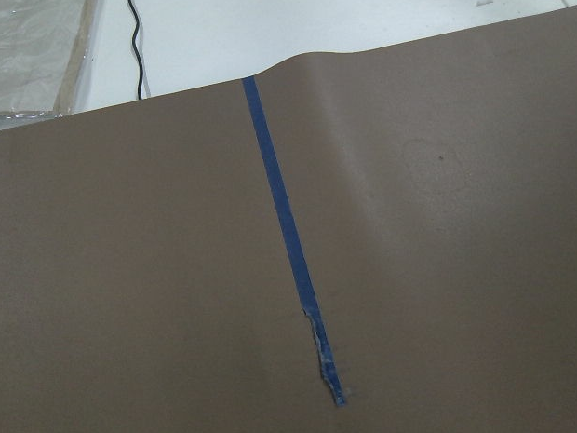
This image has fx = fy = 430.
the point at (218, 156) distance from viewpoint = 32.6 cm
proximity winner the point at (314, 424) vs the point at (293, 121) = the point at (314, 424)
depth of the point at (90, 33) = 53.4 cm
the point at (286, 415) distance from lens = 24.6 cm
